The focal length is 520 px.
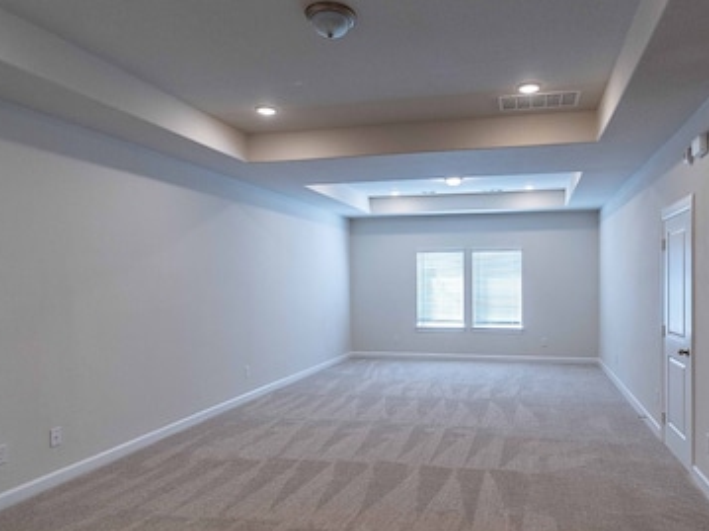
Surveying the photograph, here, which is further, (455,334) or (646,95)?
(455,334)

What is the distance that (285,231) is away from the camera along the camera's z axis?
284 inches

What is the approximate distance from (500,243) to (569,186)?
1964mm

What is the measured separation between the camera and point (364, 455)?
418cm

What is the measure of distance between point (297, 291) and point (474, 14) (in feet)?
17.0

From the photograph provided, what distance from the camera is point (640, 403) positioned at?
509 cm

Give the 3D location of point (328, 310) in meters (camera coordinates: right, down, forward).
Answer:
(-0.37, 0.75, 8.59)

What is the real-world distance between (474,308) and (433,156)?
450 centimetres

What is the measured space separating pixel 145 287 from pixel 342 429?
2160mm

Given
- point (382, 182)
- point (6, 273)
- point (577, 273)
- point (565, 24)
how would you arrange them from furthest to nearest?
1. point (577, 273)
2. point (382, 182)
3. point (6, 273)
4. point (565, 24)

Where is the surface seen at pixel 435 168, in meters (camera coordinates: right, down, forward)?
(0.88, -1.02, 5.50)

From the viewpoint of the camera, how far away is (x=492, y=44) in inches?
124

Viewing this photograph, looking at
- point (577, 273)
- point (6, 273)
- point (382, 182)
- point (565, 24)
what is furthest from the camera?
point (577, 273)

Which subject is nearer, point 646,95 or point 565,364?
point 646,95

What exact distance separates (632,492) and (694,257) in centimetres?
164

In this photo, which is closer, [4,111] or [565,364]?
[4,111]

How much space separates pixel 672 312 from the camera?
3.89 m

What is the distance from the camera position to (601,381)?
6.74 metres

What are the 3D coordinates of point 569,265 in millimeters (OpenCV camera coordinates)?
(3591, 4, 8308)

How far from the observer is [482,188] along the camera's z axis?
7866 millimetres

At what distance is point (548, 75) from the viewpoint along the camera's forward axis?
3.62 metres

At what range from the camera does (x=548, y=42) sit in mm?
3101

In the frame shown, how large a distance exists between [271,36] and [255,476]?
294 centimetres
